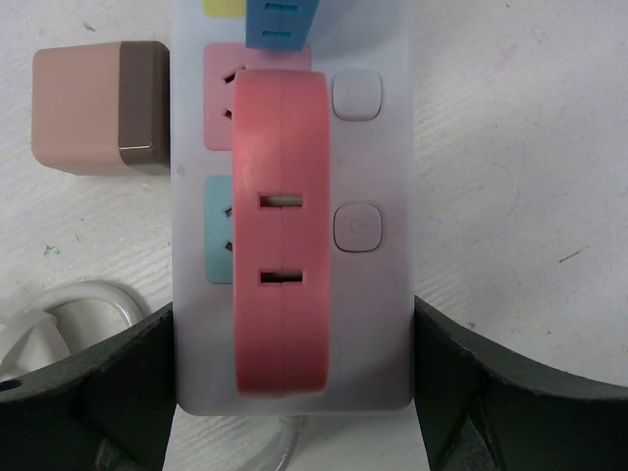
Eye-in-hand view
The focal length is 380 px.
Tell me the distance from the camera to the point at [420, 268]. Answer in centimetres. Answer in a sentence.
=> The camera is separated from the point at [420, 268] by 14.4 cm.
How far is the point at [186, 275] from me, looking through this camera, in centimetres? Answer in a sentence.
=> Along the camera's viewing axis, the point at [186, 275] is 11.2 cm out.
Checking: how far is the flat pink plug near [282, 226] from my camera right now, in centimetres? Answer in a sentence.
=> The range from the camera to the flat pink plug near [282, 226] is 8.6 cm.
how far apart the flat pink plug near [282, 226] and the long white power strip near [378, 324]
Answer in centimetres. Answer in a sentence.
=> The distance from the flat pink plug near [282, 226] to the long white power strip near [378, 324] is 4.7 cm.
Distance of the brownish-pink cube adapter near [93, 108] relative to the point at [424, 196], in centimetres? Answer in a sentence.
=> Measured point to point, the point at [424, 196] and the brownish-pink cube adapter near [93, 108] are 11.5 cm apart.
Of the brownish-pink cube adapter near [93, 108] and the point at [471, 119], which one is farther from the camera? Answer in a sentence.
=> Given the point at [471, 119] and the brownish-pink cube adapter near [93, 108], the farther one from the lens is the point at [471, 119].
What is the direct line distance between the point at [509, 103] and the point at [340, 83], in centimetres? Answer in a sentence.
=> The point at [509, 103] and the point at [340, 83] sit about 7.1 cm from each other.
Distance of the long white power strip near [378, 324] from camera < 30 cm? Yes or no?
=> yes
